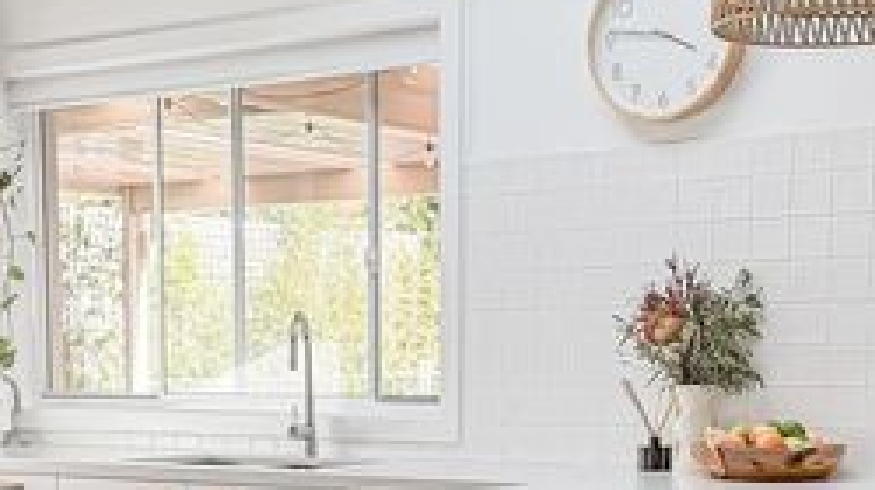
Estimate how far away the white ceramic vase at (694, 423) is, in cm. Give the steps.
Edge pixels: (697, 385), (688, 473)
Physical size ~ 21.1 cm
Apparent size = sqrt((697 - 688)**2 + (473 - 385)**2) = 88 px
Focal length ~ 1830 px
Distance = focal length * physical size / apparent size = 1830 * 21.1 / 88 = 438.8 cm
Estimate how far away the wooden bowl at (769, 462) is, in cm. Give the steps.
Edge pixels: (698, 466), (841, 463)
Physical size ~ 31.7 cm
Apparent size = sqrt((841 - 698)**2 + (466 - 463)**2) = 143 px
Distance = focal length * physical size / apparent size = 1830 * 31.7 / 143 = 405.7 cm
